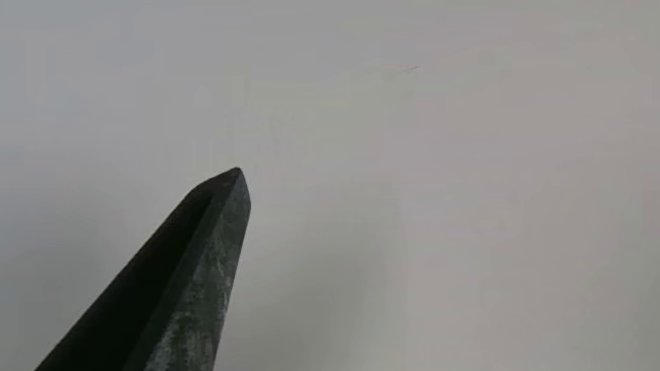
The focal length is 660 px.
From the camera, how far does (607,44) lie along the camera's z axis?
311 millimetres

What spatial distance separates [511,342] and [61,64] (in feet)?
0.86

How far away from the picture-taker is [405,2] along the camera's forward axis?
13.31 inches

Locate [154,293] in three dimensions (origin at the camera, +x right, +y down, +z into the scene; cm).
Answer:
(-2.3, 1.5, 9.5)

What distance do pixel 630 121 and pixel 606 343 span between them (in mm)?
107

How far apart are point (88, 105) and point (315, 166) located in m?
0.12

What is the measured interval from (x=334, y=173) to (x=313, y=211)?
2.1cm

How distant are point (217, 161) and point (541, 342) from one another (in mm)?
173

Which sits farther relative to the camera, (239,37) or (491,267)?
(239,37)

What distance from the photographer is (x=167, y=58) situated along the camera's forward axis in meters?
0.35

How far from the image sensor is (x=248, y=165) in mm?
325

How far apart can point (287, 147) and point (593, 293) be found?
158mm

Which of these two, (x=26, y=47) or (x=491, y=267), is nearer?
(x=491, y=267)

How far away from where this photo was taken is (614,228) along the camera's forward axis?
11.13 inches

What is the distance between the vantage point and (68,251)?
1.073ft

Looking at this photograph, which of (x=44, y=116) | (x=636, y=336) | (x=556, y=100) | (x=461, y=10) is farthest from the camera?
(x=44, y=116)

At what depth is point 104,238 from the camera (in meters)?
0.33

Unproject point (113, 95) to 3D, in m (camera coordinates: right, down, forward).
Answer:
(-0.104, -0.044, 0.350)

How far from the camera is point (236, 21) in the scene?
35.1 cm

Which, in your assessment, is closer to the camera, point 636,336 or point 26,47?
point 636,336

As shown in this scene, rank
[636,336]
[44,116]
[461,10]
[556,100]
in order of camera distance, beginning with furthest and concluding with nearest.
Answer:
[44,116] → [461,10] → [556,100] → [636,336]

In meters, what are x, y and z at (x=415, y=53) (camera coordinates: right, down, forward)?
(0.044, -0.066, 0.328)

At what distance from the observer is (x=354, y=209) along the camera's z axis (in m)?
0.31
